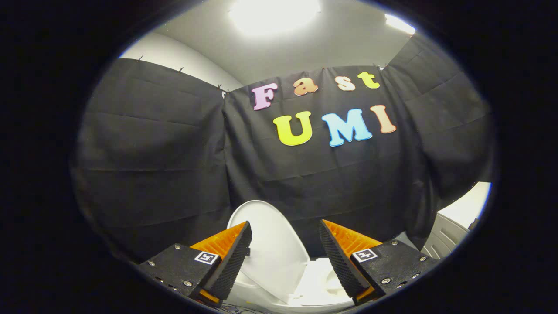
Point <209, 145> further away than point <196, 205>?
(A) Yes
(B) No
(A)
Point <307, 187> further away than point <173, 216>?
(A) No
(B) Yes
(B)
Tell me how far into the scene point <291, 103> sits, measured from the camera.
(A) 169.0cm
(B) 112.7cm
(B)
